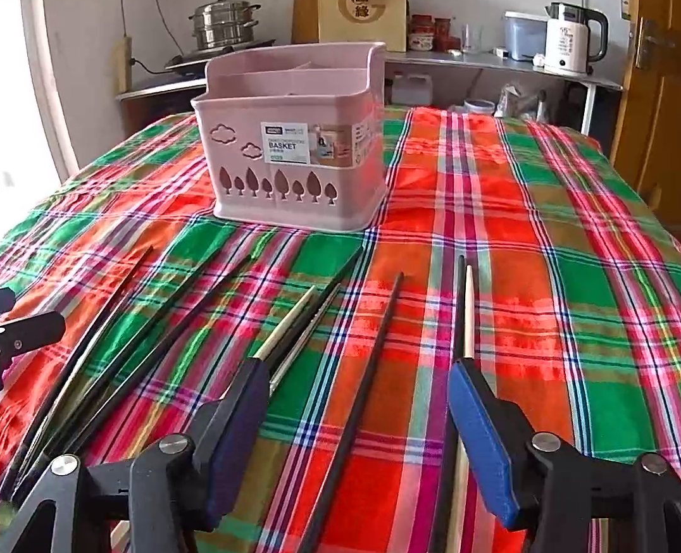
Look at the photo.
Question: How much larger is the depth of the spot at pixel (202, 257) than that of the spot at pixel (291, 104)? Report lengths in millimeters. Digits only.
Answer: 40

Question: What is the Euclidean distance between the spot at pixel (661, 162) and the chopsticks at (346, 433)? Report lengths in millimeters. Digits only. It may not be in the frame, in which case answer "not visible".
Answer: 1523

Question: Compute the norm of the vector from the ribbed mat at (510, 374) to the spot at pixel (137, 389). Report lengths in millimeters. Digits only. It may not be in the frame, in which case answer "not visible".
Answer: not visible

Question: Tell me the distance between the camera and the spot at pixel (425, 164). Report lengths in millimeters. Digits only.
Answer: 406

